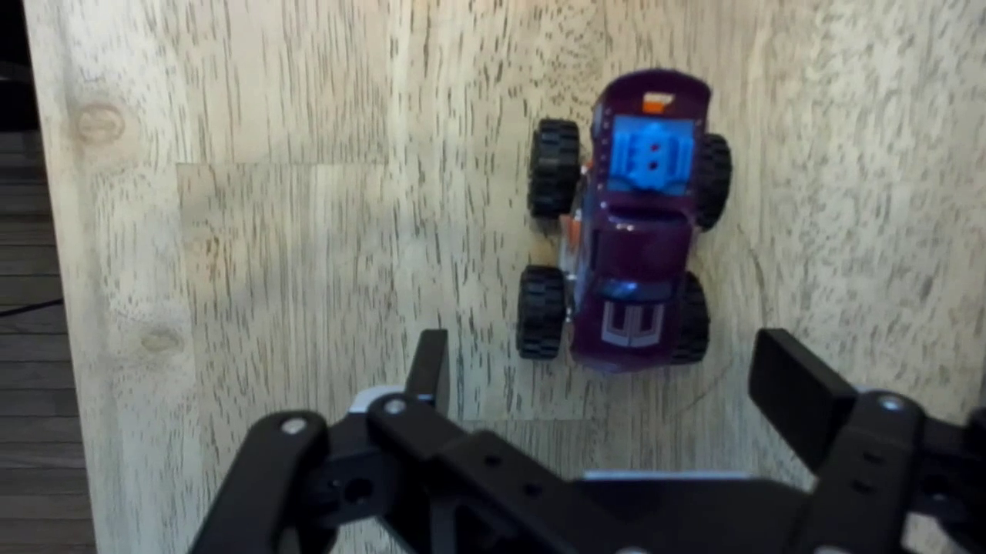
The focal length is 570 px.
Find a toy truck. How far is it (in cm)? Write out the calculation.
Location: (632, 202)
Opposite edges: (614, 372), (638, 72)
Size in the image = √((638 − 614)² + (372 − 72)²) = 301 px
Physical size ≈ 6.7 cm
Depth = focal length × physical size / size in the image = 570 × 6.7 / 301 = 12.7 cm
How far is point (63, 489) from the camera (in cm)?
121.6
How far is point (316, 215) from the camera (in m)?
0.170
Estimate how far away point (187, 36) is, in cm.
16.1
